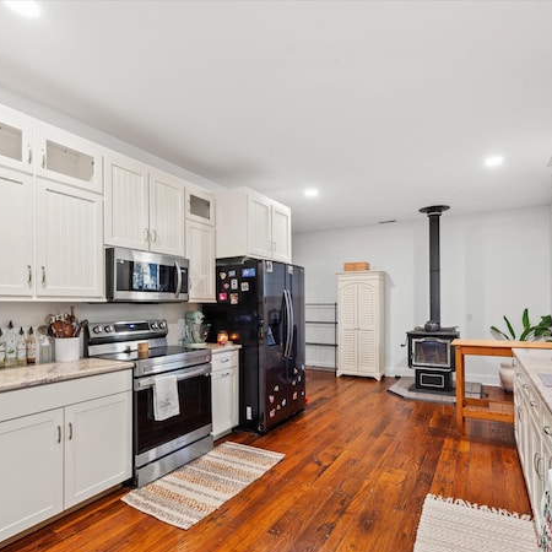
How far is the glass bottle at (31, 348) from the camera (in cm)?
239.1
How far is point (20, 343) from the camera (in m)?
2.34
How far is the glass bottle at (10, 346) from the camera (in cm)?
230.5
